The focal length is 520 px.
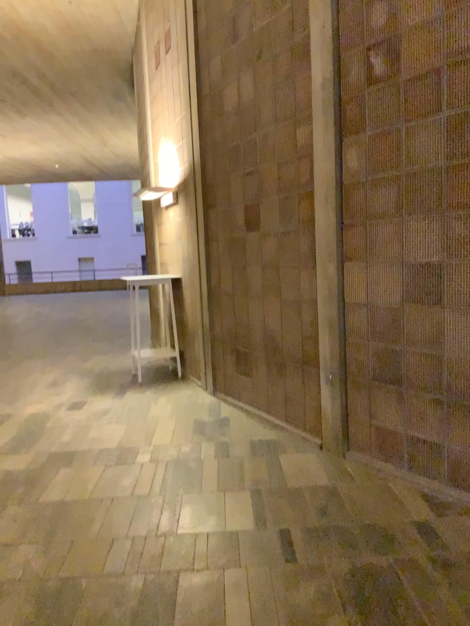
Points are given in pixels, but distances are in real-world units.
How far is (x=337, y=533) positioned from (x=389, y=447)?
2.49 feet

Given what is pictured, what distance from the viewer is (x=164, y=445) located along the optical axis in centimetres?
397

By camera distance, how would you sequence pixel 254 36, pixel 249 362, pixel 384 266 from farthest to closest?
1. pixel 249 362
2. pixel 254 36
3. pixel 384 266

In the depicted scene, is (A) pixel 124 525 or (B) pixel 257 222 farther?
(B) pixel 257 222

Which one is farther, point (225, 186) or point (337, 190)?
point (225, 186)

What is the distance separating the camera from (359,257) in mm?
3244

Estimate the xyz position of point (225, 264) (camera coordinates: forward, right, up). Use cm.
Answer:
(468, -8, 38)

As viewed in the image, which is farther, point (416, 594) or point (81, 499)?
point (81, 499)

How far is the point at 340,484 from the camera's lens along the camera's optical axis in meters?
3.19

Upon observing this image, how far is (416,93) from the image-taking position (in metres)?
2.81

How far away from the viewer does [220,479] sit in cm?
332

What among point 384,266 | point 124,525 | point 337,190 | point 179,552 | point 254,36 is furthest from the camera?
point 254,36

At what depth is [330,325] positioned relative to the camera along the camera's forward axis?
3.47 metres

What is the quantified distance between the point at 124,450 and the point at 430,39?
3.29 m

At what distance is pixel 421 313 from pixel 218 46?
3.07 meters

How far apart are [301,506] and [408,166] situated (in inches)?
78.3

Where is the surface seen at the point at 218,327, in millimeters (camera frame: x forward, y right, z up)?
(4953, -153, -205)

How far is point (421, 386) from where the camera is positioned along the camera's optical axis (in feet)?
9.73

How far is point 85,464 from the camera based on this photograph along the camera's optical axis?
3635 millimetres

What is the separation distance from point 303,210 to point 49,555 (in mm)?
2583

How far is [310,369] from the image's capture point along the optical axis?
3.73 m

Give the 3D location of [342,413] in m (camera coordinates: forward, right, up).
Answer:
(3.49, 0.73, -0.72)

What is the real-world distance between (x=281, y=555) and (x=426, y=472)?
104 cm
